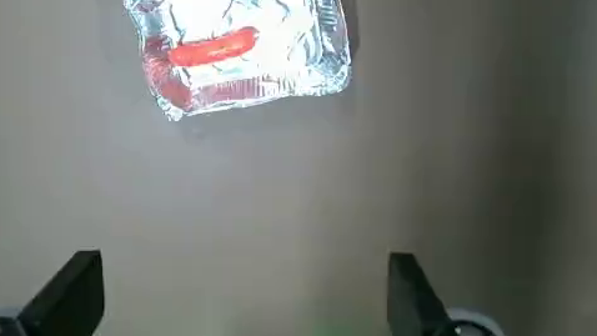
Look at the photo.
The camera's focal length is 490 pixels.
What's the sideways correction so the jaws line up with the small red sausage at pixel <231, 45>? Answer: Best guess: 4.8 cm to the left.
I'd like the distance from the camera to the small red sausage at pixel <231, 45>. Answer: I'd say 55.6 cm.
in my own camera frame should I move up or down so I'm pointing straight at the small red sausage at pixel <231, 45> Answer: Up, toward the small red sausage at pixel <231, 45>.
